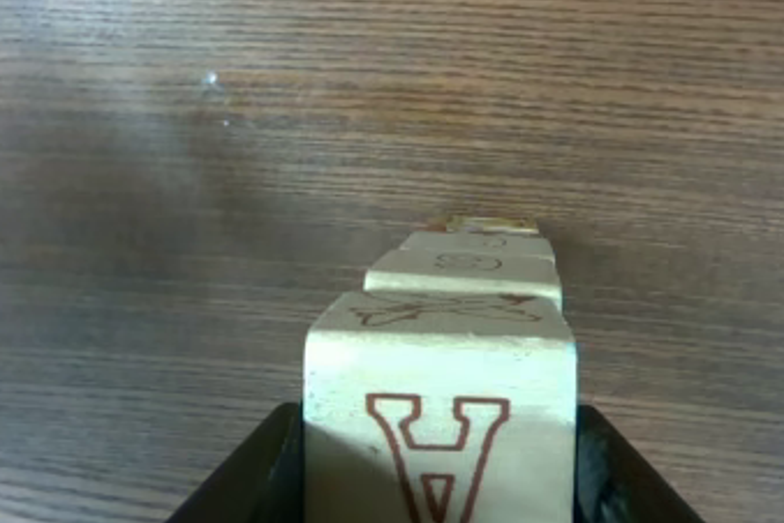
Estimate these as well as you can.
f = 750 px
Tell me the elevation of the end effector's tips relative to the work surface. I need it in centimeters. 13.9 centimeters
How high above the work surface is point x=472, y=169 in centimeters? 0.0 centimeters
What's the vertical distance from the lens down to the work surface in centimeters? 23.3 centimeters
